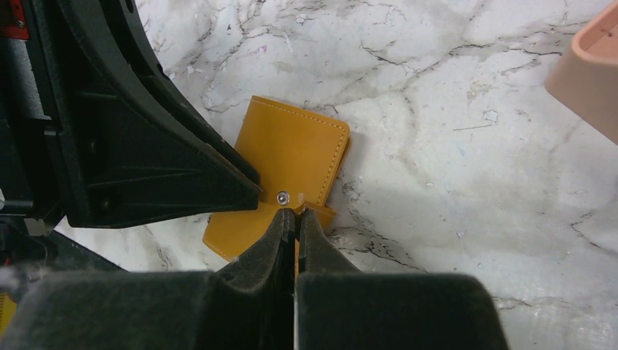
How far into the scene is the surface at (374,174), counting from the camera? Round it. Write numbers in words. eighteen centimetres
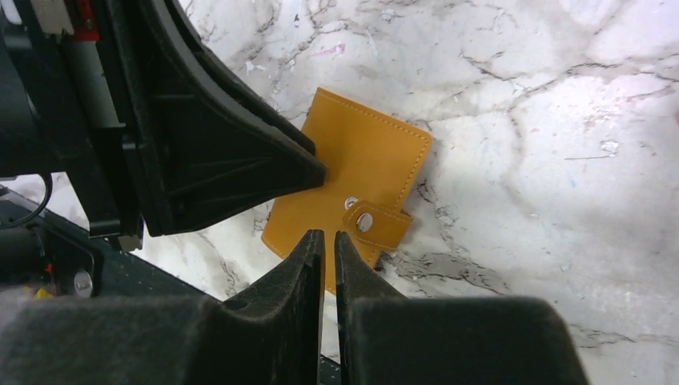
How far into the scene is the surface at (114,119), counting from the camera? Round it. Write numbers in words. eleven centimetres
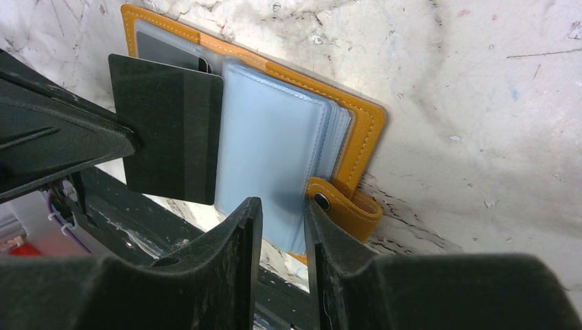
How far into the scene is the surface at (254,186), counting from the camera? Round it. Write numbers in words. sixteen centimetres
